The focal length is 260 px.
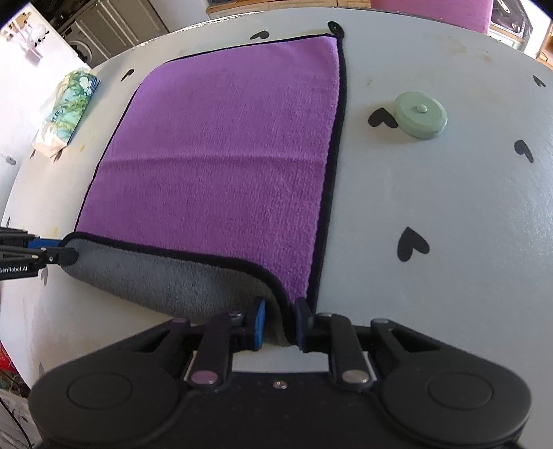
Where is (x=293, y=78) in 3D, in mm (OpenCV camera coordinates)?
(12, -163, 225)

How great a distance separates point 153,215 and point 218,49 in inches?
9.68

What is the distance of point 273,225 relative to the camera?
0.187 meters

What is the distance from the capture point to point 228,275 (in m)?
0.164

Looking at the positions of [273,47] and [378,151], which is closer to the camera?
[378,151]

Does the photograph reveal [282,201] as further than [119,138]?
No

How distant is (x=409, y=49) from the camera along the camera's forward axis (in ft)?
0.707

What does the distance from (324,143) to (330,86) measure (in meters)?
0.071

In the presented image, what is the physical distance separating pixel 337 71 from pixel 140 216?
0.241 meters

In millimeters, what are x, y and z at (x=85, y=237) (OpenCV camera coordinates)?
(-206, -2, 212)

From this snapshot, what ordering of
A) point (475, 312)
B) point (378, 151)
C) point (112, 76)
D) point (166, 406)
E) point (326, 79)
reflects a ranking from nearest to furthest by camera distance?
point (166, 406), point (475, 312), point (378, 151), point (326, 79), point (112, 76)

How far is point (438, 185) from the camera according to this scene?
0.171m

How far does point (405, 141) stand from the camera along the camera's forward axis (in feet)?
0.613

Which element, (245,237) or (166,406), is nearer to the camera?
(166,406)

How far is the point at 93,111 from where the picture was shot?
32.3cm

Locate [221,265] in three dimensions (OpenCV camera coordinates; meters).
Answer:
(-0.042, 0.018, 0.173)

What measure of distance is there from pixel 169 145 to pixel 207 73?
0.113 metres

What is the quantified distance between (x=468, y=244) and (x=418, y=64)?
8.13 inches

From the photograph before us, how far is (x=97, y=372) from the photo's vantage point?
4.8 centimetres

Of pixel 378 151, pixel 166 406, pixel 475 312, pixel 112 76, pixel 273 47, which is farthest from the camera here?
pixel 112 76

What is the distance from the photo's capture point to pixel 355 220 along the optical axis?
0.587ft

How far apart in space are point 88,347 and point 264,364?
20.0cm

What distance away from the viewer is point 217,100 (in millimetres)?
238
